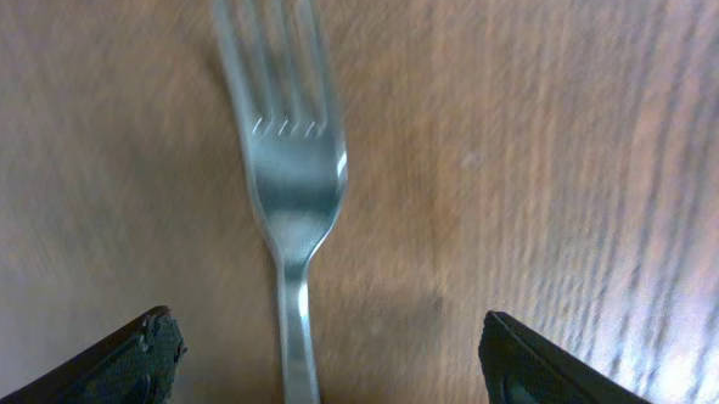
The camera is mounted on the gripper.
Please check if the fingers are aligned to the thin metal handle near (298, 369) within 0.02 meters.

no

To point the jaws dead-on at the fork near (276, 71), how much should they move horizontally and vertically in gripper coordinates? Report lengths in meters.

left: 0.012 meters and up: 0.056 meters

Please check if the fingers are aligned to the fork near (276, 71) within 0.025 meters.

no

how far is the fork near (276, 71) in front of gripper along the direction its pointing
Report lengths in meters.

0.029 meters

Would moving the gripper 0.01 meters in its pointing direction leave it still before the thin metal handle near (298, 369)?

yes

